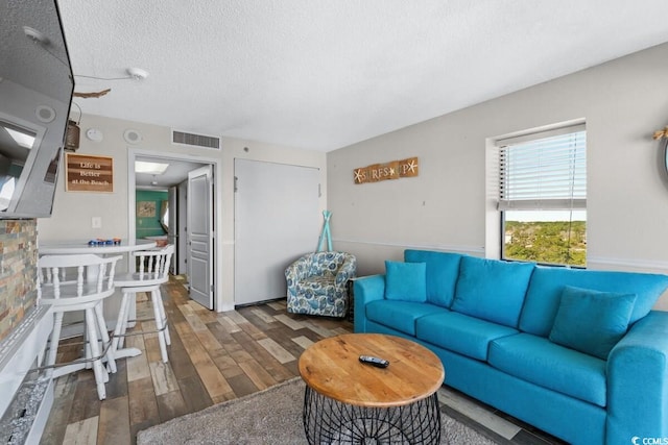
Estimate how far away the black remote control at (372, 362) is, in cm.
162.1
